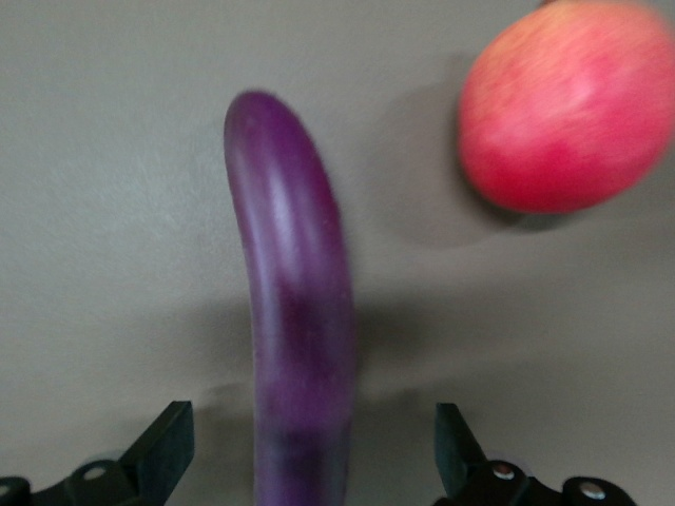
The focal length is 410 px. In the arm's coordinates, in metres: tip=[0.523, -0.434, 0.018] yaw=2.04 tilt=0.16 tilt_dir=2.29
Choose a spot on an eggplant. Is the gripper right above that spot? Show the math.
Eggplant: pixel (295, 337)
Spot straight below the gripper: (315, 412)
Error right in the image: about -0.008 m
Error up in the image: about 0.035 m
Image right, in the arm's axes = (cos(yaw), sin(yaw)) = (cos(2.04), sin(2.04)) = (-0.452, 0.892)
Image up, in the arm's axes = (-sin(yaw), cos(yaw)) = (-0.892, -0.452)
Move = error right * image right + error up * image up = -0.008 * (-0.452, 0.892) + 0.035 * (-0.892, -0.452) = (-0.028, -0.023) m
New position = tip + move = (0.523, -0.434) + (-0.028, -0.023) = (0.495, -0.457) m
Distance to move = sqrt((-0.028)^2 + (-0.023)^2) = 0.036 m
Lined up (within 0.02 m)? 0.036 >= 0.02, so no
